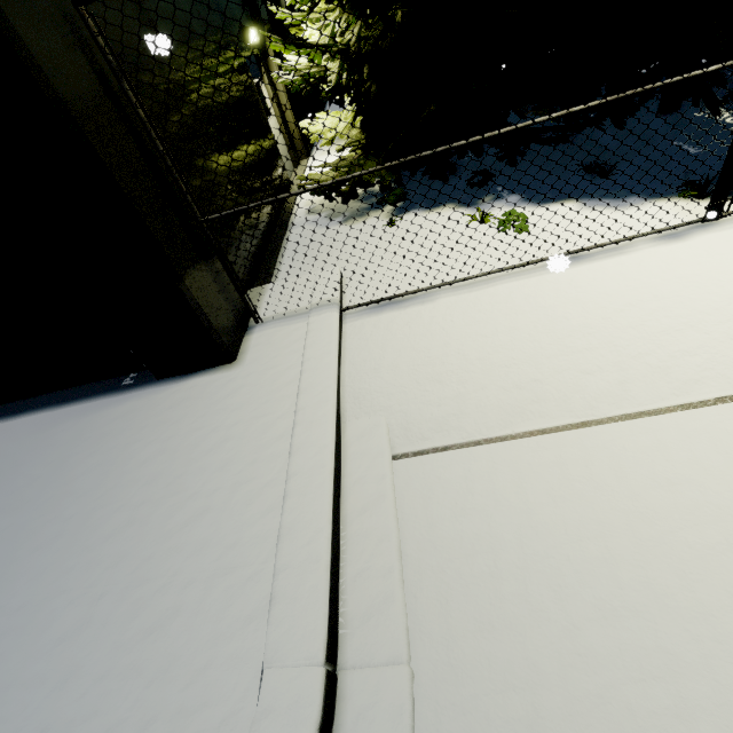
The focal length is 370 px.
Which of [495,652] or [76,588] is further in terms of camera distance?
[76,588]

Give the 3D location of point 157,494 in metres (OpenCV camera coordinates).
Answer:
(-1.68, 1.02, 2.94)

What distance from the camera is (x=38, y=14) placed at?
2.38 metres

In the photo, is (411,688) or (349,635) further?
(349,635)

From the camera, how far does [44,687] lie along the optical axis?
2.12 m

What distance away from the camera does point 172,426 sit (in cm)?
348

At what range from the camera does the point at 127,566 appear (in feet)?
8.36

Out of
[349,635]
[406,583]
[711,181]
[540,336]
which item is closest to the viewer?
[349,635]

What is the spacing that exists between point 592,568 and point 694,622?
17.8 inches

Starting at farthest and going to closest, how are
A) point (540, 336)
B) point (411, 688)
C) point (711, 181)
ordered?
point (711, 181) → point (540, 336) → point (411, 688)

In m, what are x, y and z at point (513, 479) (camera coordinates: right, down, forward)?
(1.03, 0.79, 2.56)

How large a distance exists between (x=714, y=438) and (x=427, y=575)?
2098 mm

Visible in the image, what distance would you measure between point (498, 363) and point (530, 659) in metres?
2.06

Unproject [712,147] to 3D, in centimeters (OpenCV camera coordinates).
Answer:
(482, -305, 510)

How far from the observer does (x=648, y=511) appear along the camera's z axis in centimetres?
222

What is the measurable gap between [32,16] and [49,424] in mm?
3588

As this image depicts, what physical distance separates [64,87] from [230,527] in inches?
126

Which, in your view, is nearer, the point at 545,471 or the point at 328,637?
the point at 328,637

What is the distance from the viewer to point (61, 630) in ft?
7.63

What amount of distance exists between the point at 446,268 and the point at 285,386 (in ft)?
8.18

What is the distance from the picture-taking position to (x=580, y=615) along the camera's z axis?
195 cm

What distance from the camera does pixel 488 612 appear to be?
206 centimetres

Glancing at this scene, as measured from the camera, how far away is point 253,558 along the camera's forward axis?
2.36m
